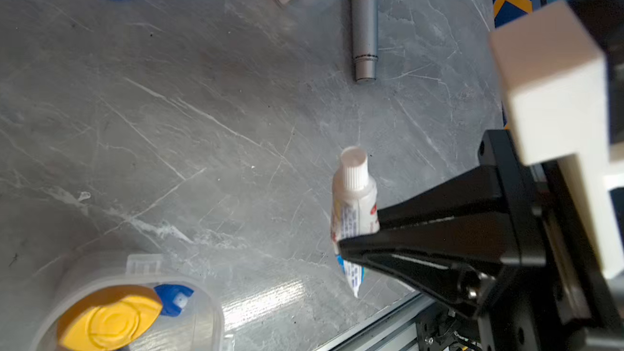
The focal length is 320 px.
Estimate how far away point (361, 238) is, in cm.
16.1
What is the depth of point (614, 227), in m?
0.109
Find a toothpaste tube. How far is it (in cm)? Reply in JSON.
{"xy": [354, 220], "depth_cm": 15.9}
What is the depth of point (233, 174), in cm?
30.8
